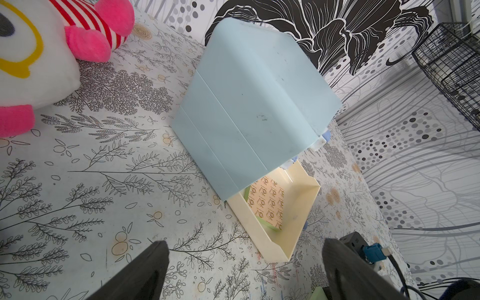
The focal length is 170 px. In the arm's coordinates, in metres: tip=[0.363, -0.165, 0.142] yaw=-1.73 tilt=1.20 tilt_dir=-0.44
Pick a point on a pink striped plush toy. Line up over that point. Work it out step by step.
Pink striped plush toy: at (54, 68)
Going straight down, the gripper lands at: (172, 266)
Offset right in the picture ≈ -0.153 m
Offset up in the picture ≈ 0.129 m
Picture right, in the arm's axes = (cos(yaw), sin(yaw)) = (cos(-1.73), sin(-1.73)) = (-0.159, -0.987)
Picture up, in the arm's axes = (-sin(yaw), cos(yaw)) = (0.987, -0.159)
Move = offset right × picture right + offset up × picture up = -0.153 × (-0.159, -0.987) + 0.129 × (0.987, -0.159) = (0.152, 0.131) m
Goal = tip + move = (0.363, -0.165) + (0.152, 0.131) = (0.515, -0.034) m
Distance to move = √(0.152² + 0.131²) = 0.201 m
Lined up before moving (within 0.02 m)? 0.201 ≥ 0.02, so no
